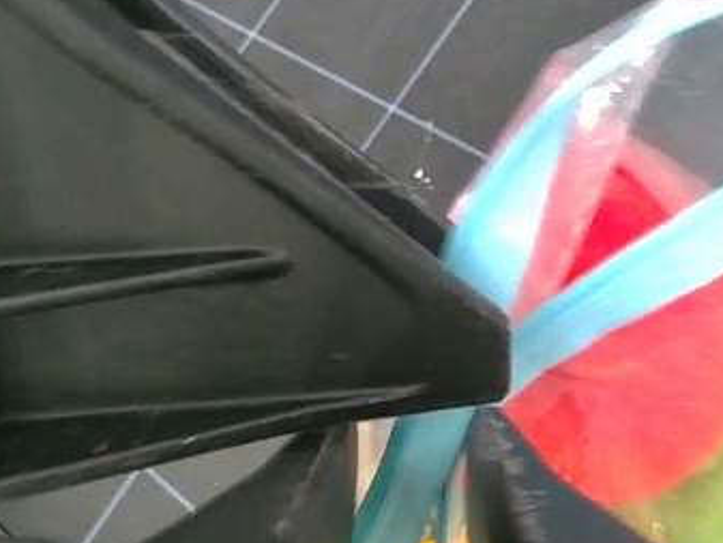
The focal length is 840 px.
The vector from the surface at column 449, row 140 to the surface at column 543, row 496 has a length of 32.7 centimetres.
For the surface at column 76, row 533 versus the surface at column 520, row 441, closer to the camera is the surface at column 520, row 441.
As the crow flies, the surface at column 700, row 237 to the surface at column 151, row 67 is 8.9 centimetres.
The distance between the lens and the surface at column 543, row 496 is 9.6 centimetres.
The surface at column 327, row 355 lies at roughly 11.5 centimetres from the camera.
